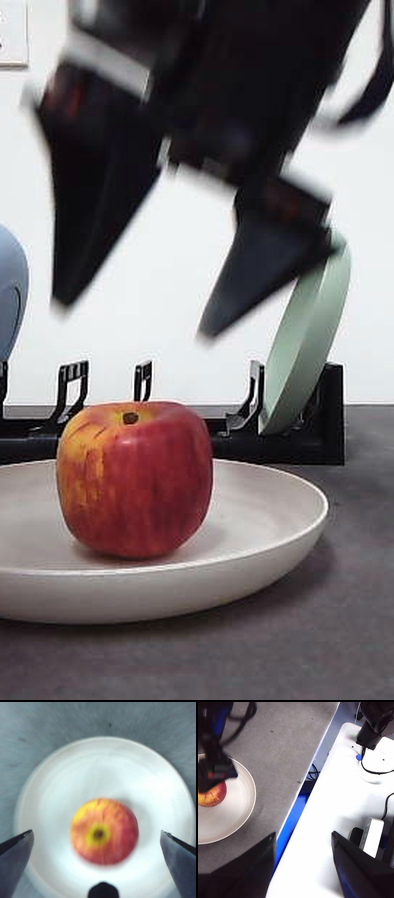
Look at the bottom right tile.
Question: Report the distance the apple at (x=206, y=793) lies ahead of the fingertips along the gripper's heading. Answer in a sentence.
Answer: I'd say 21.8cm.

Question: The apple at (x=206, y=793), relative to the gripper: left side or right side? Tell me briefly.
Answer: My answer: left.

